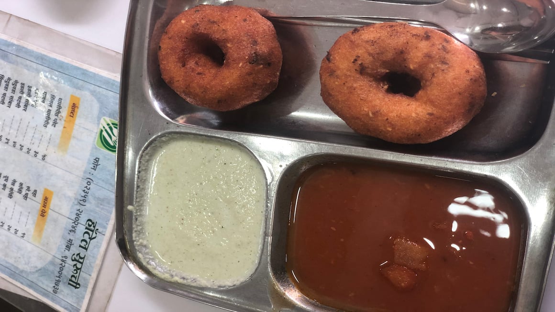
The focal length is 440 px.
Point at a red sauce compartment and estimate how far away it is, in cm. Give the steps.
Position in the image: (397, 239)
Endpoints: (275, 223), (521, 252)
Size in pixels = sqrt((521 - 275)^2 + (252 - 223)^2) = 248 px
Actual size: about 12.4 cm
Distance from the camera = focal length * actual size / size in pixels = 440 * 12.4 / 248 = 22.0 cm
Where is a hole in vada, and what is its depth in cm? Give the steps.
Position in the image: (401, 83)
Endpoints: (381, 78), (420, 87)
Size in pixels = sqrt((420 - 381)^2 + (87 - 78)^2) = 40 px
Actual size: about 2.1 cm
Distance from the camera = focal length * actual size / size in pixels = 440 * 2.1 / 40 = 23.1 cm
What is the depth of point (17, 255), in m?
0.285
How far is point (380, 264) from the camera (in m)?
0.219
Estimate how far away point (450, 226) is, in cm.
21.2
